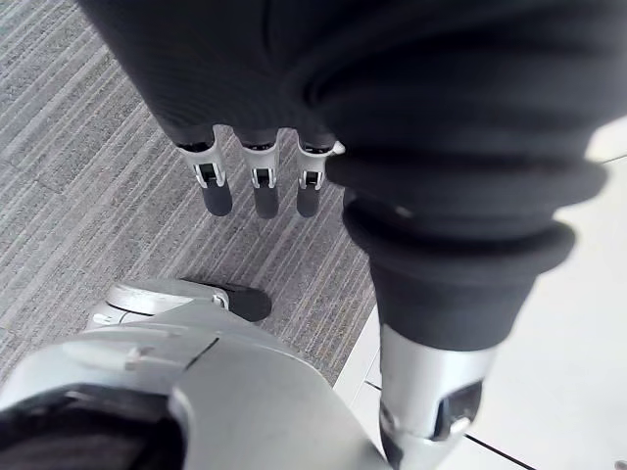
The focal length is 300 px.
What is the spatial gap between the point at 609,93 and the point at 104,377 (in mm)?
131

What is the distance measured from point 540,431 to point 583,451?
0.039m

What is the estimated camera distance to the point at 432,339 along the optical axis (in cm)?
6.5

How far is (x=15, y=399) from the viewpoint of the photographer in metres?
0.075

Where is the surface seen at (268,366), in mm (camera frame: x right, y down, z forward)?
(-19, 44, 105)

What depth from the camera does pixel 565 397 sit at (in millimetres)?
285

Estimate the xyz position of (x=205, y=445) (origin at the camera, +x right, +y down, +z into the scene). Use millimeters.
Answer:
(-27, 46, 68)

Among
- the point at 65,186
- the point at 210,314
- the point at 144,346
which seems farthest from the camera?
the point at 65,186

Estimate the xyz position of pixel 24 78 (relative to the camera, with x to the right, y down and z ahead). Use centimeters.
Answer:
(-47.9, -26.5, 47.0)

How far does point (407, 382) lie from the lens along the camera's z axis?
0.231ft

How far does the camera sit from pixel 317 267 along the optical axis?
63.0 cm

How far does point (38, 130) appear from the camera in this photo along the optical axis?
47.3 cm

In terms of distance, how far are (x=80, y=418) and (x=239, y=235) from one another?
20.21 inches

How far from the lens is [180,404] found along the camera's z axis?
0.078m

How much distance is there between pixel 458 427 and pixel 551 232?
51 millimetres

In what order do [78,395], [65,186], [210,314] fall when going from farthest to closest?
[65,186], [210,314], [78,395]

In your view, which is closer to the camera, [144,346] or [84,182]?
[144,346]

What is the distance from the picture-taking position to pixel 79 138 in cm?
49.2

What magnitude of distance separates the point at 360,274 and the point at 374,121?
2.040 ft

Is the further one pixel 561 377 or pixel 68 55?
pixel 68 55

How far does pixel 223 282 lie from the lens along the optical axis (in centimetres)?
55.5

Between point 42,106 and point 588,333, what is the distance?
80.7cm

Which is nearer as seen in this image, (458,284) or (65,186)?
(458,284)
